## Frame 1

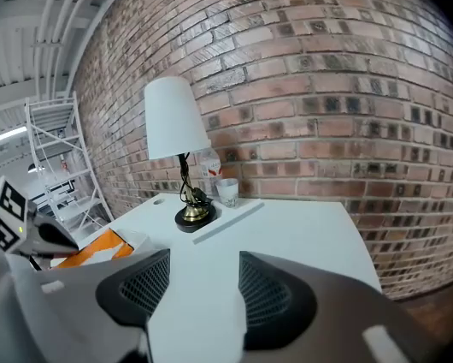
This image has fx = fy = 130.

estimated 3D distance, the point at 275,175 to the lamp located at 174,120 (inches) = 13.0
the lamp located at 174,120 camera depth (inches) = 9.3
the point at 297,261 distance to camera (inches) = 8.2
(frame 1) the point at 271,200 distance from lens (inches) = 17.3
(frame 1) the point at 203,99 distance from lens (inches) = 16.1
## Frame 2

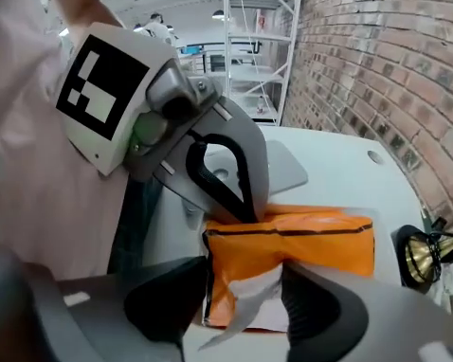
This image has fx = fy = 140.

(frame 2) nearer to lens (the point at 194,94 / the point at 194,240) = point at 194,94
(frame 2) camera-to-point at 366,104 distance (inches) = 13.9
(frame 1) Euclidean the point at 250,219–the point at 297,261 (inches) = 6.6
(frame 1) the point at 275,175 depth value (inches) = 16.3
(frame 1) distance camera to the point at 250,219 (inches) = 13.9
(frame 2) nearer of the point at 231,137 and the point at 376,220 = point at 231,137
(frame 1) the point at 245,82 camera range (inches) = 13.5
